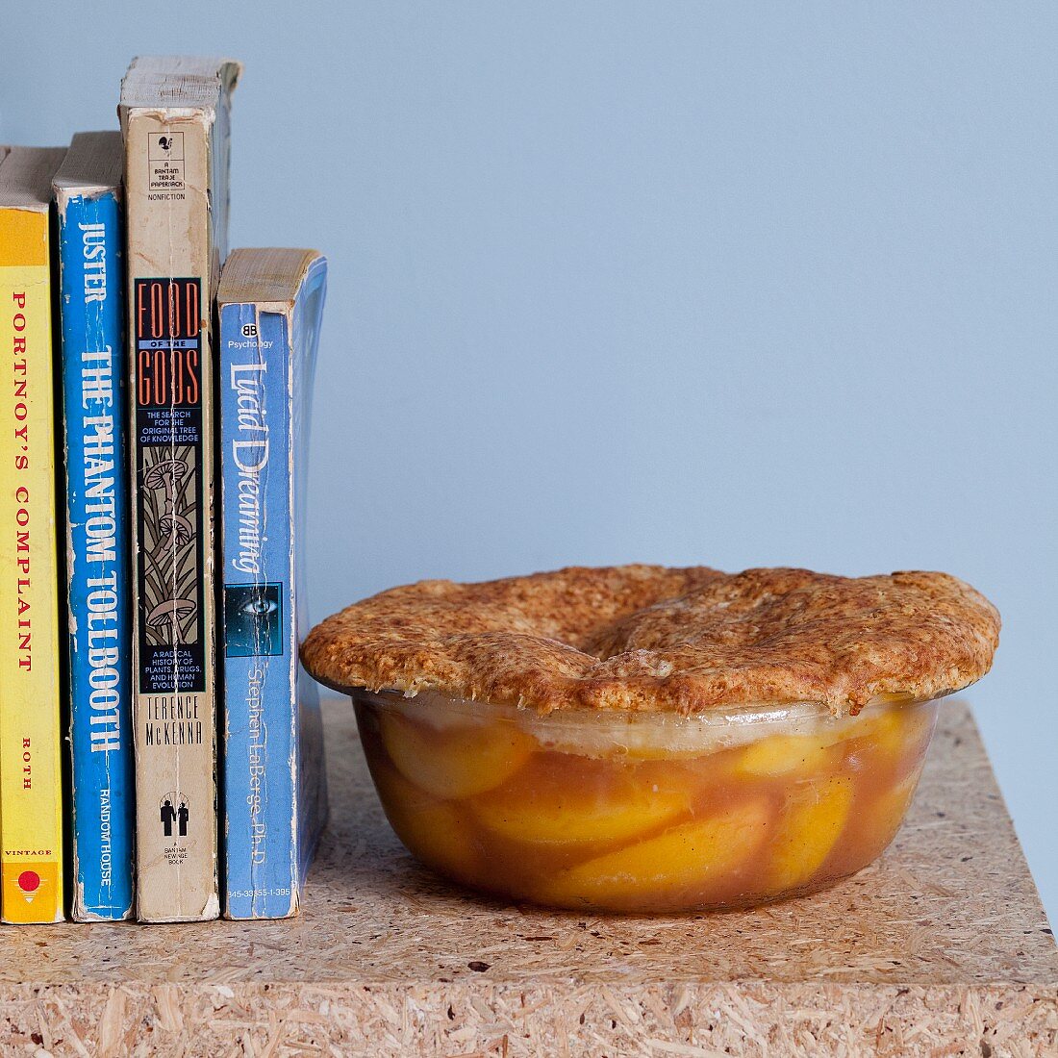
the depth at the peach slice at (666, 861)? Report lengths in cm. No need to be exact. 60cm
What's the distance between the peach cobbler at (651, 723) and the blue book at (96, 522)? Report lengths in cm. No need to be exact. 17cm
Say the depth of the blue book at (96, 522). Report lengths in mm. 596mm
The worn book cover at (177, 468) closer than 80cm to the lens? yes
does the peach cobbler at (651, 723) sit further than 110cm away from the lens no
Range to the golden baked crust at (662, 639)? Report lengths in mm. 646mm
